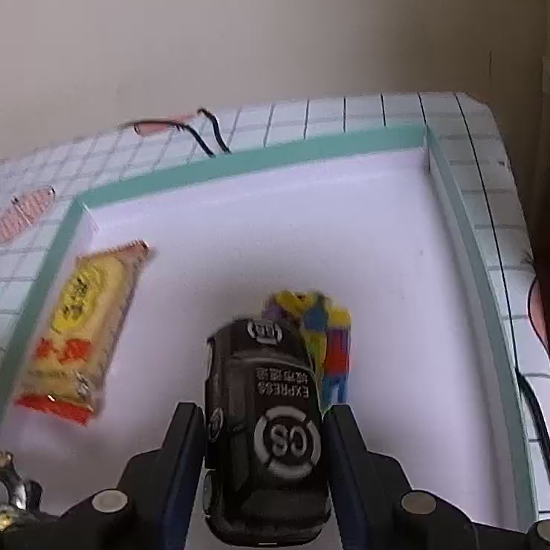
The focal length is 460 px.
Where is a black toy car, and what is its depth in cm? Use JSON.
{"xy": [264, 481], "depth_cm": 9.8}
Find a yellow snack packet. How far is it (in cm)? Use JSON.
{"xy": [65, 374], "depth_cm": 20.0}
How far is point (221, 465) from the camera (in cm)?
10.7
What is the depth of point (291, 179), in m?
0.266
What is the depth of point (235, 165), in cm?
26.6
